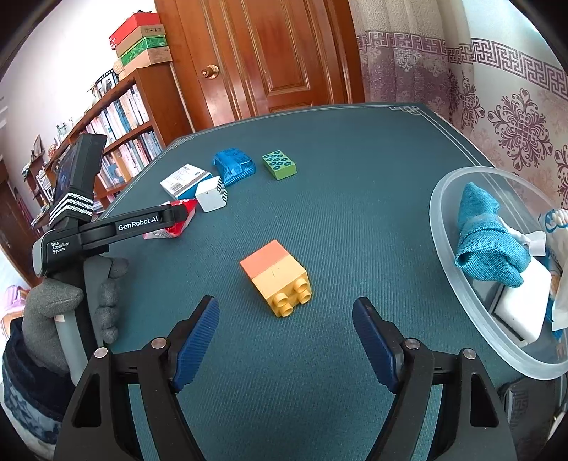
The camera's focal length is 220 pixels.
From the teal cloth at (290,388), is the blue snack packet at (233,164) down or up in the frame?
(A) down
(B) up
B
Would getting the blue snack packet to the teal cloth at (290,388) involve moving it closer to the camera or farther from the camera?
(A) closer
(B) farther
A
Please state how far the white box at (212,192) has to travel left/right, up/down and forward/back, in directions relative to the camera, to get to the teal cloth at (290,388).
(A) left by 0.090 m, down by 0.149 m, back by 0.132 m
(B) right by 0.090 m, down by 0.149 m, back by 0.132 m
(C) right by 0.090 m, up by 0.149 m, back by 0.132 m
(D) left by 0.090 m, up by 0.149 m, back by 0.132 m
B
